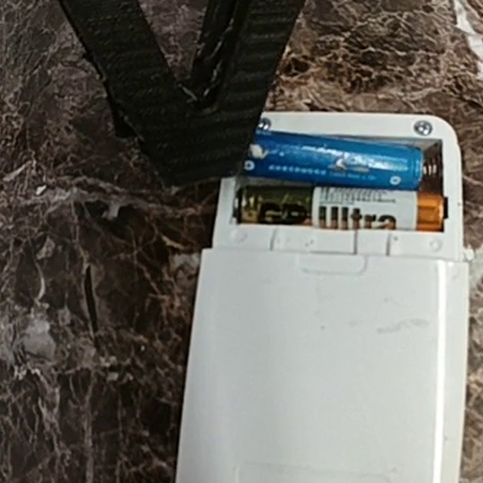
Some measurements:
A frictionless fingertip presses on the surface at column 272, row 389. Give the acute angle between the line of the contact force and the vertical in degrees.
2 degrees.
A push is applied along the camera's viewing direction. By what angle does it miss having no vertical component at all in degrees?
67 degrees.
